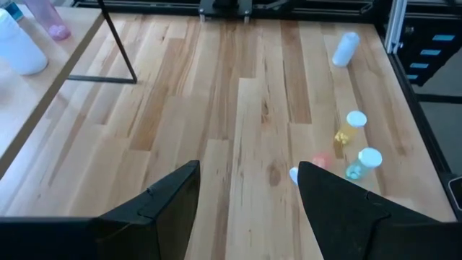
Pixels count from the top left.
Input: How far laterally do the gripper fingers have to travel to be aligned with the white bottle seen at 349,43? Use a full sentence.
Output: Measured left/right from the fingertips, the white bottle seen at 349,43 sits 21 centimeters to the right.
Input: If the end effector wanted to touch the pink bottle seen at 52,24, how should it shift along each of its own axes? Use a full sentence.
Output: It's 24 centimeters to the left, 8 centimeters up and 22 centimeters forward in the gripper's frame.
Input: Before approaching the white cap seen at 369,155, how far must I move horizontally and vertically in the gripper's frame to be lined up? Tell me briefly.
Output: You'd move 17 centimeters to the right and 8 centimeters down.
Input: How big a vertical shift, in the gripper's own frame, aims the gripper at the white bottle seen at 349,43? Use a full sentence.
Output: In the end effector's frame, the white bottle seen at 349,43's up/down displacement from the approach line is 6 centimeters up.
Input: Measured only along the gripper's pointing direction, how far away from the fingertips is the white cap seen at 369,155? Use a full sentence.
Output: Only counting the approach direction, the white cap seen at 369,155 is forward of the fingertip plane by 18 centimeters.
